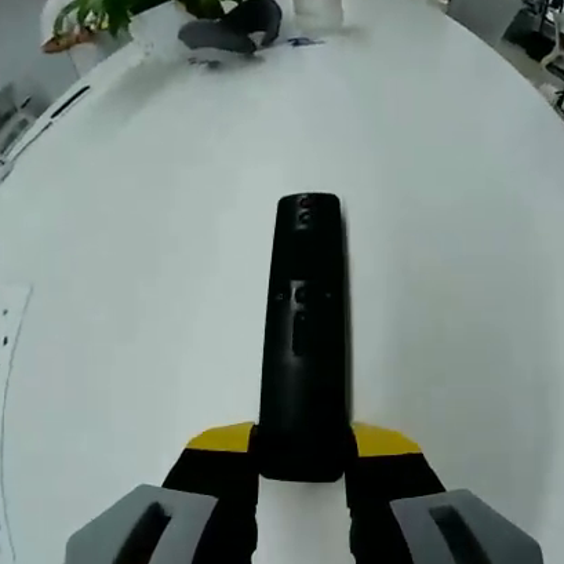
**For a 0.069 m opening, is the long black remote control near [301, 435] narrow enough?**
Yes

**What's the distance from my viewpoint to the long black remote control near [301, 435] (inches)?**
4.1 in

